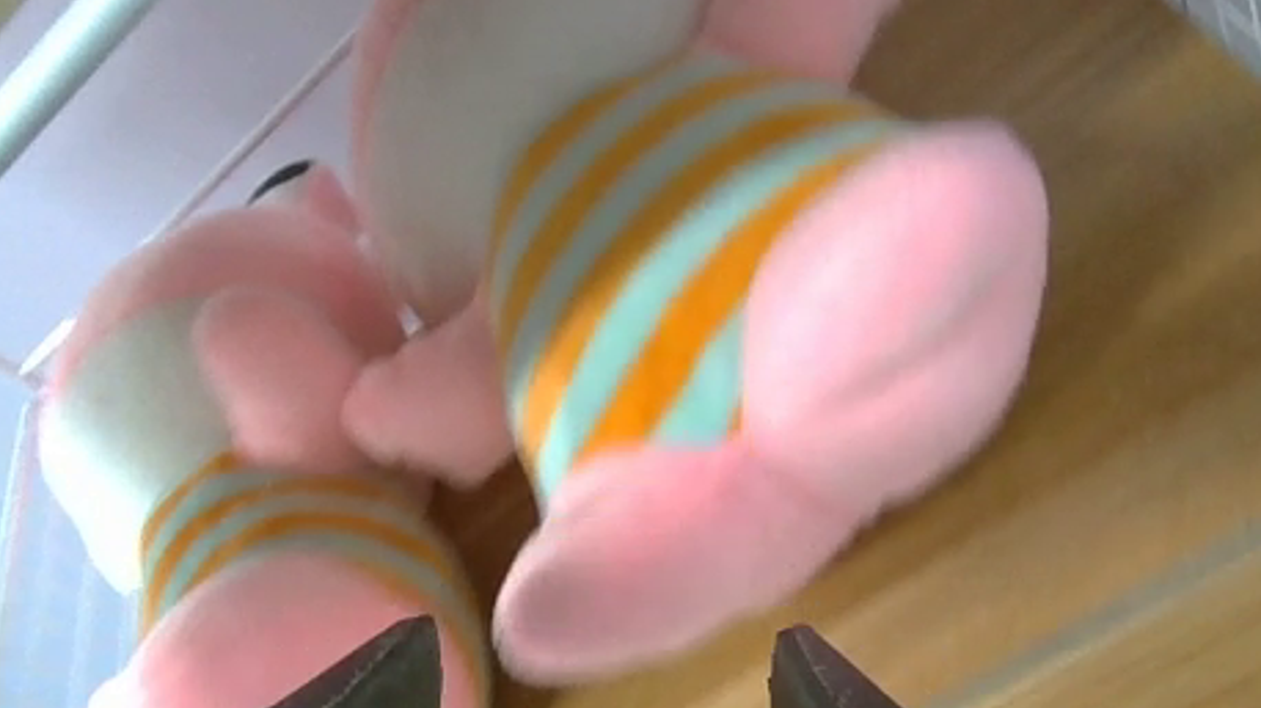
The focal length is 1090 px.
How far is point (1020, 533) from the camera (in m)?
0.181
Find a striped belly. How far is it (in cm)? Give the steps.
Position in the image: (645, 213)
Opposite edges: (529, 466), (755, 69)
Size in pixels = √((755 − 529)² + (466 − 69)²) = 457 px
True size ≈ 7.6 cm
Depth = focal length × true size ÷ size in pixels = 1090 × 7.6 ÷ 457 = 18.1 cm
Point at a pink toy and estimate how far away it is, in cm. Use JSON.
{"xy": [210, 477], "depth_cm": 22.6}
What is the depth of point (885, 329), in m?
0.142
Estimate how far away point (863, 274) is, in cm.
14.0
